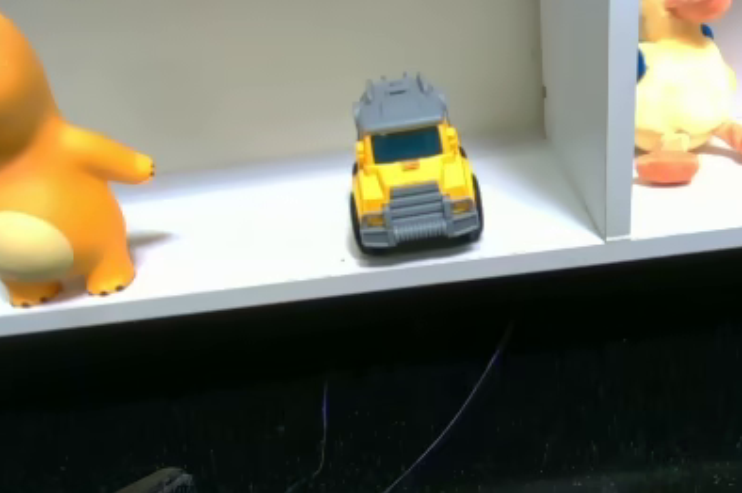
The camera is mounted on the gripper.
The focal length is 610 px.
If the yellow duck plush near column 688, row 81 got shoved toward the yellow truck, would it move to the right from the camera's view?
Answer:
no
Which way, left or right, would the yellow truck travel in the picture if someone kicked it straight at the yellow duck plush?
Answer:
right
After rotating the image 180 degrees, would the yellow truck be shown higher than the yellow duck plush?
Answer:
yes
